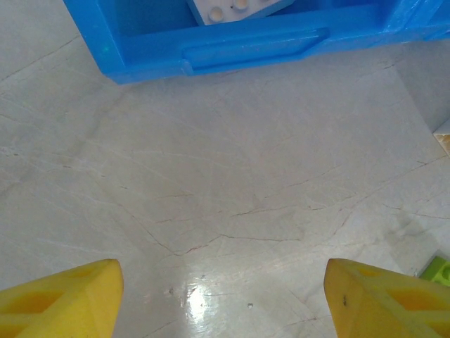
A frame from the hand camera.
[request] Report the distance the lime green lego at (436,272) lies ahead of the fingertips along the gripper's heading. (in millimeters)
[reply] 90 millimeters
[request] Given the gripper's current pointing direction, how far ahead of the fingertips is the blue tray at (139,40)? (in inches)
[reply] 3 inches
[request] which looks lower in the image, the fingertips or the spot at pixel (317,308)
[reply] the spot at pixel (317,308)
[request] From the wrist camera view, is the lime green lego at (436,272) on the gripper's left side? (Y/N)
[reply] N
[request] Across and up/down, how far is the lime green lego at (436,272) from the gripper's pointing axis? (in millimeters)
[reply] 170 millimeters right, 96 millimeters down
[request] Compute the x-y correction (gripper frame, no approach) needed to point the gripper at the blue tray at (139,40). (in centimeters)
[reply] 4 centimeters left, 7 centimeters up
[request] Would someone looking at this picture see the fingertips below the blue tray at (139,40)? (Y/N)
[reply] Y
